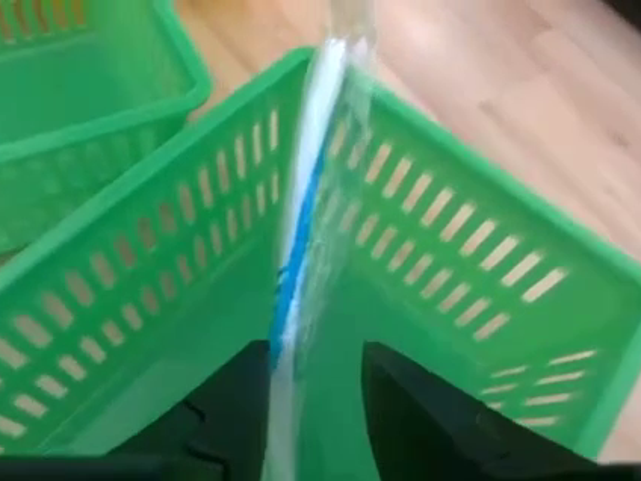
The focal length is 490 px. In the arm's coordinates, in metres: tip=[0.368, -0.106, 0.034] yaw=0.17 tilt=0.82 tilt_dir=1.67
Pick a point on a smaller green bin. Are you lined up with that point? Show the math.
Smaller green bin: at (510, 303)
Where the gripper would land if lowered vertically: (303, 400)
Gap right in the picture ≈ 0.058 m
Gap up in the picture ≈ 0.024 m
Picture right, in the arm's axes = (cos(yaw), sin(yaw)) = (cos(0.17), sin(0.17)) = (0.986, 0.169)
Picture up, in the arm's axes = (-sin(yaw), cos(yaw)) = (-0.169, 0.986)
Move = gap right · picture right + gap up · picture up = 0.058 · (0.986, 0.169) + 0.024 · (-0.169, 0.986) = (0.053, 0.033) m
Target = tip + move = (0.368, -0.106) + (0.053, 0.033) = (0.421, -0.073) m
Length of the move = √(0.053² + 0.033²) = 0.062 m
Lined up (within 0.02 m)? 0.062 ≥ 0.02, so no
